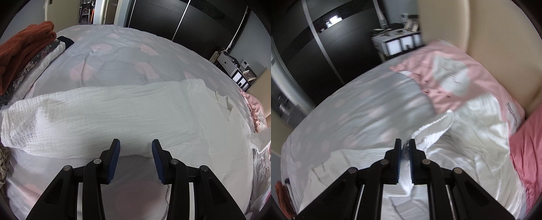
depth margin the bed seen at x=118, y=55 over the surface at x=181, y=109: 7 centimeters.
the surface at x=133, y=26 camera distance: 118 centimeters.
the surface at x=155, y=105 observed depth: 21 centimeters.
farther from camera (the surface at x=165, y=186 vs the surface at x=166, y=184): The surface at x=165, y=186.
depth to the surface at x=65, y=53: 25 centimeters.
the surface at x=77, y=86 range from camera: 19 centimeters.
